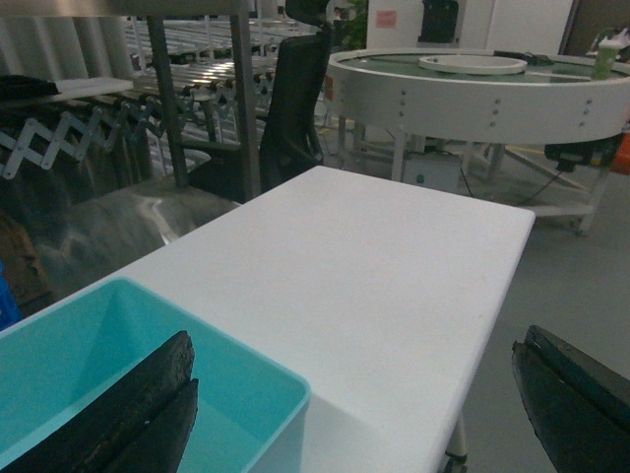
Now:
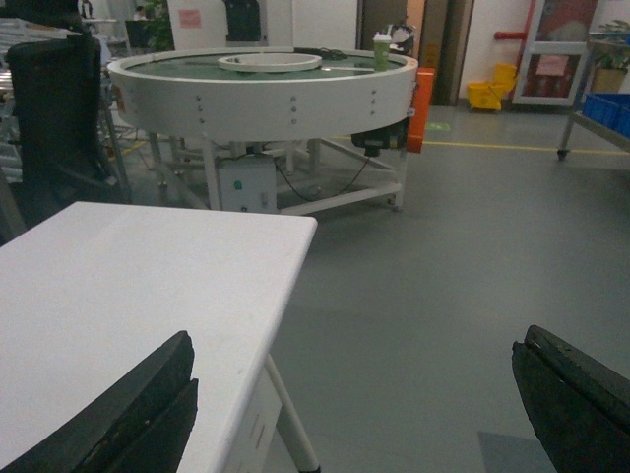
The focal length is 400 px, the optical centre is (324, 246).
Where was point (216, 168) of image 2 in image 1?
[403, 160]
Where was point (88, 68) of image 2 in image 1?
[324, 59]
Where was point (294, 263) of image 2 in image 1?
[518, 245]
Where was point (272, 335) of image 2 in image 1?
[502, 298]
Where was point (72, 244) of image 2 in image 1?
[322, 196]
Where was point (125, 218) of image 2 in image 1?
[359, 183]
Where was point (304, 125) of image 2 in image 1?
[502, 128]
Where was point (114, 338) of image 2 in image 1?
[371, 269]
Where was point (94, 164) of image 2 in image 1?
[306, 141]
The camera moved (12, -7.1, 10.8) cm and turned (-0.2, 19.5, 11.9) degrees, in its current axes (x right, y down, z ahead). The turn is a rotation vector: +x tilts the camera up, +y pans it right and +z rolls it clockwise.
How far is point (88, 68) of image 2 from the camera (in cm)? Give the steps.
Match in image 1: (324, 59)
Lens distortion: small
With the camera's turn undone = (324, 59) rotated by (0.2, -19.5, -11.9) degrees = (140, 62)
Shift in x = 140 - 88 = 52 px
Pixels from centre = 140 - 324 = -184 px
Depth = (focal length * move right - pixels from centre * move ahead) / shift = (400 * 12 - (-184) * 10.8) / 52 = (4800 - (-1987.2)) / 52 = 6787.2 / 52 = 130.5 cm
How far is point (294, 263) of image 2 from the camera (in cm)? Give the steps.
Match in image 1: (518, 245)
Lens distortion: small
With the camera's turn undone = (518, 245) rotated by (0.2, -19.5, -11.9) degrees = (366, 221)
Shift in x = 366 - 294 = 72 px
Pixels from centre = 366 - 324 = 42 px
Depth = (focal length * move right - pixels from centre * move ahead) / shift = (400 * 12 - 42 * 10.8) / 72 = (4800 - 453.6) / 72 = 4346.4 / 72 = 60.4 cm
